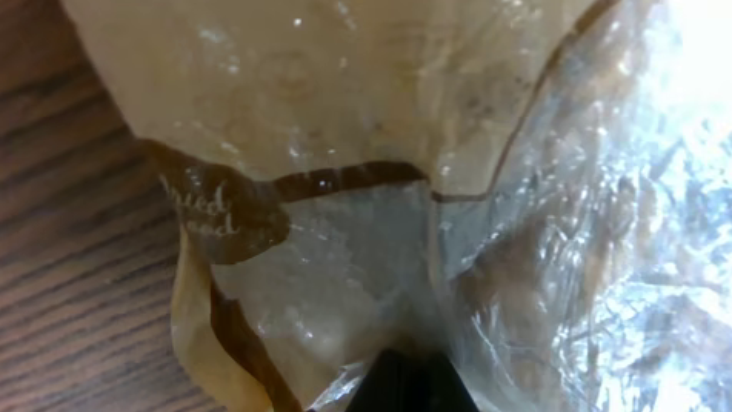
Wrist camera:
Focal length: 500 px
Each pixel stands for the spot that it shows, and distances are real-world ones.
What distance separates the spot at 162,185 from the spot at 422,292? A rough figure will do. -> The actual distance between the spot at 162,185 and the spot at 422,292 is close to 2 inches.
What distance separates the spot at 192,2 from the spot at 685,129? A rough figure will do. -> The actual distance between the spot at 192,2 and the spot at 685,129 is close to 3 inches.
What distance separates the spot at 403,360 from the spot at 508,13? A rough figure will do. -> The actual distance between the spot at 403,360 and the spot at 508,13 is close to 2 inches.
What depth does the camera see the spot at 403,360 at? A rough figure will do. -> Looking through the camera, the spot at 403,360 is about 3 inches away.
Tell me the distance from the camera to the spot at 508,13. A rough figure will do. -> The image puts the spot at 508,13 at a depth of 3 inches.
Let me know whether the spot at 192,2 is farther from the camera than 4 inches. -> no
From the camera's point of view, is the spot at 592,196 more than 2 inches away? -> yes
